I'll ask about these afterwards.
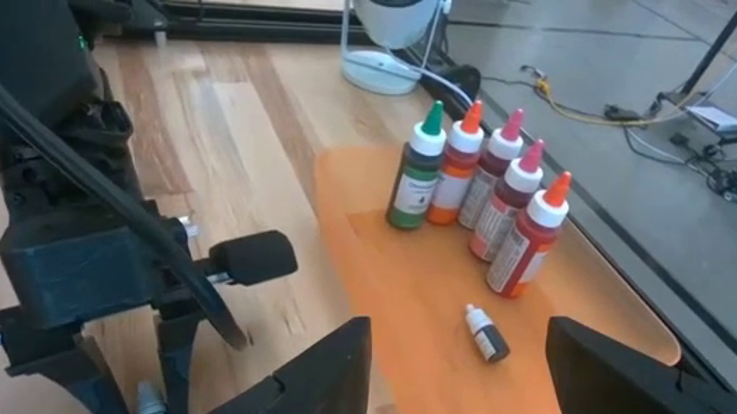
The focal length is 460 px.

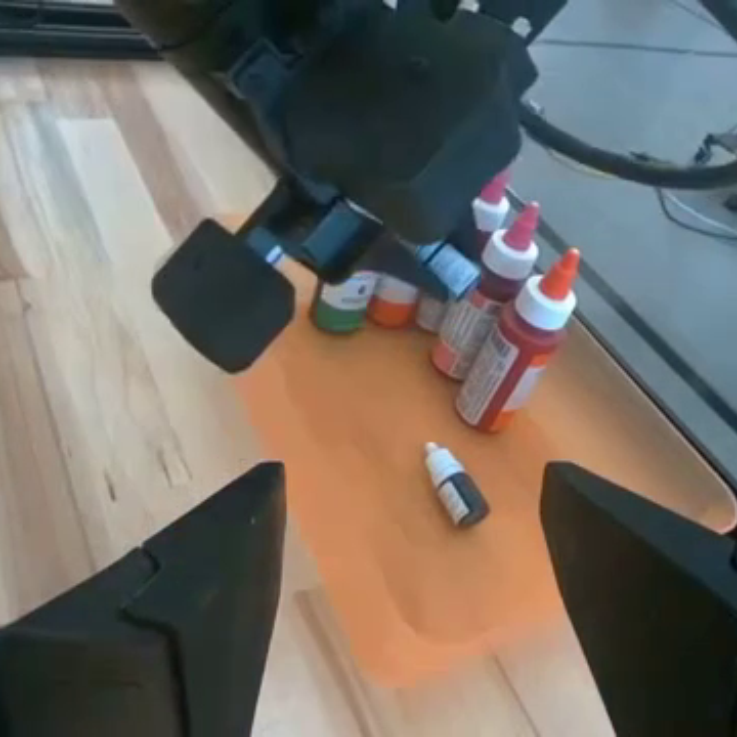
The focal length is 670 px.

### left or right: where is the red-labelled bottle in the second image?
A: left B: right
B

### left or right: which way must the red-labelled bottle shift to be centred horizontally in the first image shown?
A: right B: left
B

